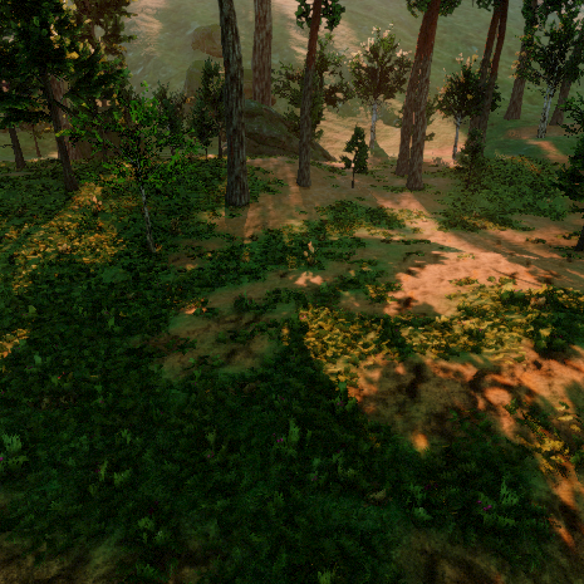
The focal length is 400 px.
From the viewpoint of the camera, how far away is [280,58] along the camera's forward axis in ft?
177

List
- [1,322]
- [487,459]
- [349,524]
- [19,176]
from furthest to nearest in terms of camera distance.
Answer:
1. [19,176]
2. [1,322]
3. [487,459]
4. [349,524]

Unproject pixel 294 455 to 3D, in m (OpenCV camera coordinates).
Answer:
(0.04, 2.63, 6.29)

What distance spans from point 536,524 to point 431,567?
1759 millimetres

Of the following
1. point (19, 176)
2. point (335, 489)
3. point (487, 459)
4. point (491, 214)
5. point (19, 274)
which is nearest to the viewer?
point (335, 489)

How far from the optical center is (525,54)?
37.1m

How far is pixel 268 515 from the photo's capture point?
5434 millimetres

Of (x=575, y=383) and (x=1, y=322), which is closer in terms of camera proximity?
(x=575, y=383)

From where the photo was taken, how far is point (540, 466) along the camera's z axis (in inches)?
246

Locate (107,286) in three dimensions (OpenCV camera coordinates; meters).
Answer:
(-6.20, -0.13, 13.42)

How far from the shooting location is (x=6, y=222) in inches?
657

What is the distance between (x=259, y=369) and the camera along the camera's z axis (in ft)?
28.5

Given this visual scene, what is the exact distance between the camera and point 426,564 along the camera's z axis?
489cm

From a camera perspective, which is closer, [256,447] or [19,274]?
[256,447]

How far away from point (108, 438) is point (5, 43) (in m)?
23.8

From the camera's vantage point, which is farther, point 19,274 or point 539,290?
point 19,274

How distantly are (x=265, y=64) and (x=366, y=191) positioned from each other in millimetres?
16884

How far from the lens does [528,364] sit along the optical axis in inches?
336

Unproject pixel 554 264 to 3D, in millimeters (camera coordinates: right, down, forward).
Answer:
(9437, -944, 14725)

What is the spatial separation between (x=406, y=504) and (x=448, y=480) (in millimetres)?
943

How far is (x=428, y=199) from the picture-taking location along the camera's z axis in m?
26.2

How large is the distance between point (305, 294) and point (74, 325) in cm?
677

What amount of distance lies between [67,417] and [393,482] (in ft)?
19.8
